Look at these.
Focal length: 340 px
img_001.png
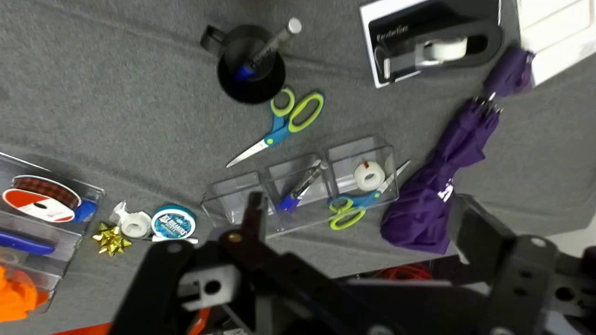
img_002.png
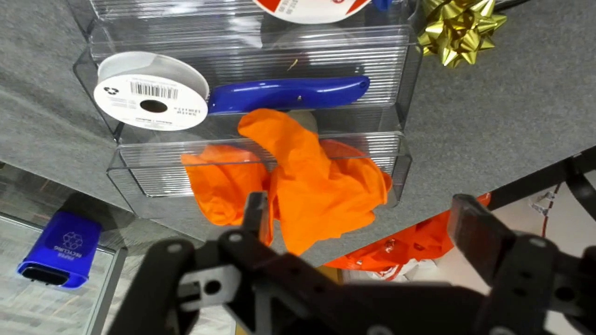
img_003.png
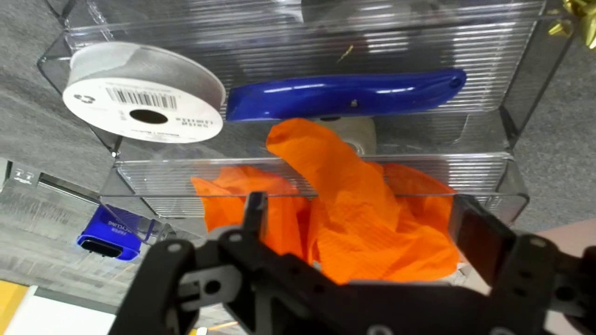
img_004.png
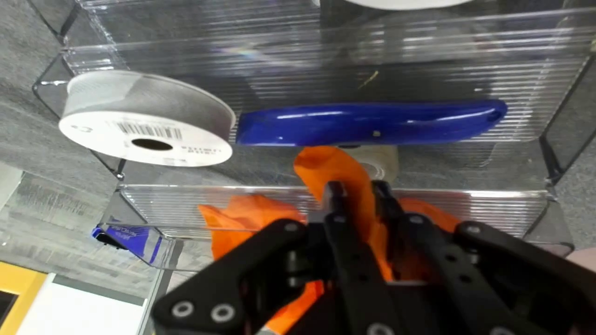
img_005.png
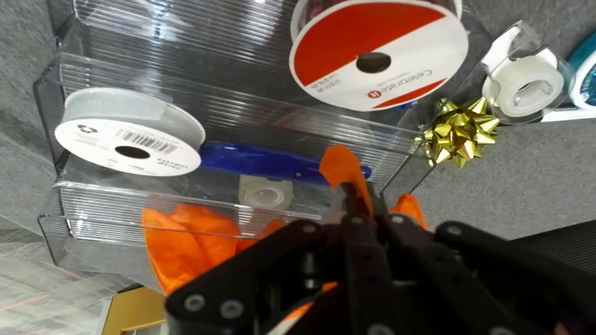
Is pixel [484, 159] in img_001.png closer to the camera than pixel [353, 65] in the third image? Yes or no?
No.

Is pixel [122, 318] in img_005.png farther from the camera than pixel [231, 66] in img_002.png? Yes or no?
Yes.

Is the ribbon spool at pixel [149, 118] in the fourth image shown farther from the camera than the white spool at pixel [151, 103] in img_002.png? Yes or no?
No.

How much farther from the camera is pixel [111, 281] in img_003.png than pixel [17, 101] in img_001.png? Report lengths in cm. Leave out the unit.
226.7

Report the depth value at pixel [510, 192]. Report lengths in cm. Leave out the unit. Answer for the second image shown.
148.7

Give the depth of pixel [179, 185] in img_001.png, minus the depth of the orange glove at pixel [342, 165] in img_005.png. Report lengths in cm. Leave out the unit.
43.7

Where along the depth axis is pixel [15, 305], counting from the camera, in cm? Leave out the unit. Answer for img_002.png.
234.2

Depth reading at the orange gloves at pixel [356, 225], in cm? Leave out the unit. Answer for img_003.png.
16.8

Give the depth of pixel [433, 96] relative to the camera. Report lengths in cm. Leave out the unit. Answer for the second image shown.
35.2

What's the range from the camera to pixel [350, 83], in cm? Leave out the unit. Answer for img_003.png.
19.0

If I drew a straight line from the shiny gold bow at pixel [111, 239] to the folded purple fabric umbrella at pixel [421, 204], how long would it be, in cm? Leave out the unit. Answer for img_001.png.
58.4

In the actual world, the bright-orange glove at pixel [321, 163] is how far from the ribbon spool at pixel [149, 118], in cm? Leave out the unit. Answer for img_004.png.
8.1

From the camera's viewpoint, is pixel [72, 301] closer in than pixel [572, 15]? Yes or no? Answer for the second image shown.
No.

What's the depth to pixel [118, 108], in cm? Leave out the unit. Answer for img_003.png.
18.0

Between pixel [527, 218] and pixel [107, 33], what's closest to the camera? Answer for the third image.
pixel [107, 33]

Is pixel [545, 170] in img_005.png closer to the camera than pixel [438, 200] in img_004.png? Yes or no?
No.

